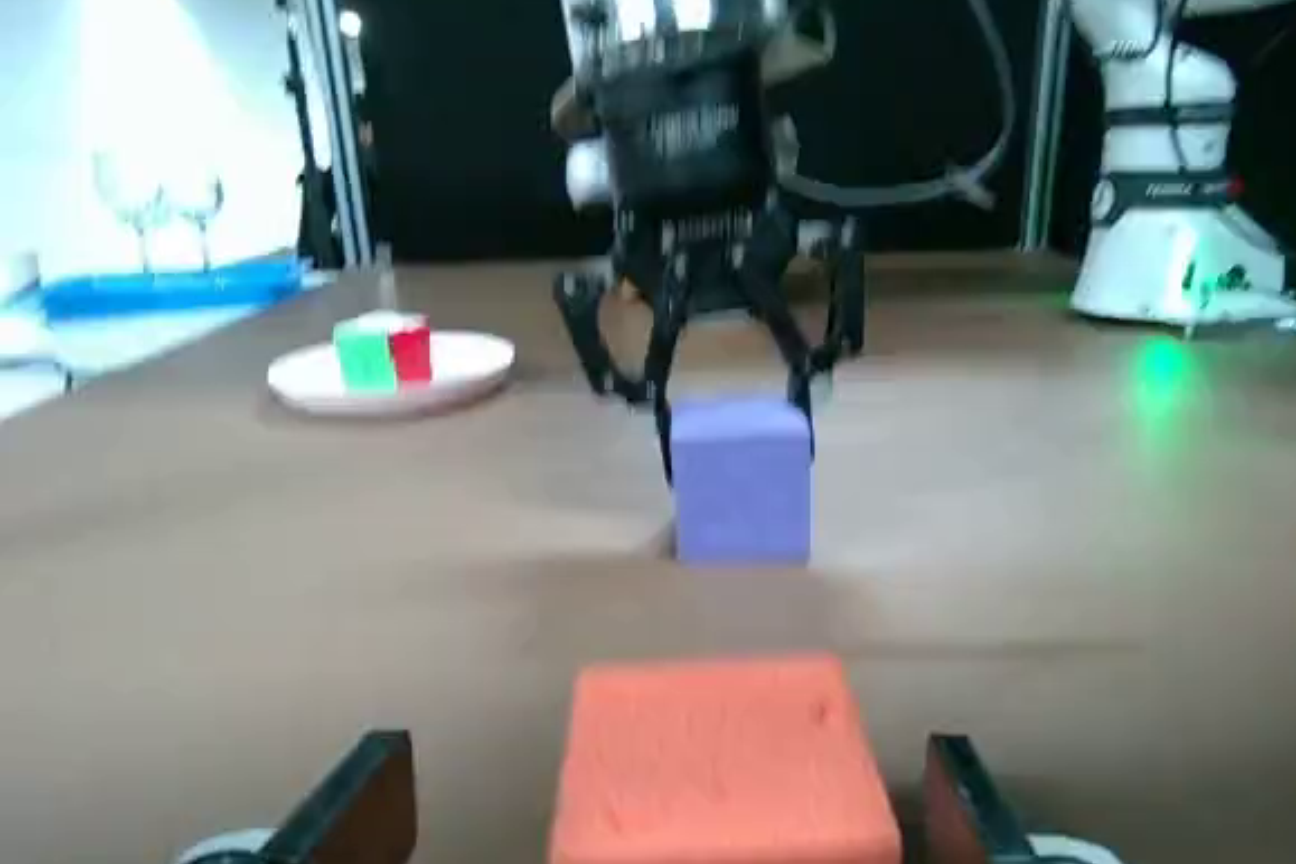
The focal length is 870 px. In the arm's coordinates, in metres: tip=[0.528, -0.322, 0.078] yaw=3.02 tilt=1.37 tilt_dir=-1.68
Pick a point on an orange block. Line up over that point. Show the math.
Orange block: at (728, 813)
Spot straight below the gripper: (678, 801)
Gap right in the image: about 0.009 m
Gap up in the image: about -0.003 m
Image right, in the arm's axes = (cos(yaw), sin(yaw)) = (cos(3.02), sin(3.02)) = (-0.993, 0.121)
Image up, in the arm's axes = (-sin(yaw), cos(yaw)) = (-0.121, -0.993)
Move = gap right * image right + gap up * image up = 0.009 * (-0.993, 0.121) + (-0.003) * (-0.121, -0.993) = (-0.009, 0.004) m
New position = tip + move = (0.528, -0.322) + (-0.009, 0.004) = (0.519, -0.318) m
Length of the move = sqrt((-0.009)^2 + 0.004^2) = 0.010 m
Lined up before moving (within 0.02 m)? 0.010 < 0.02, so yes
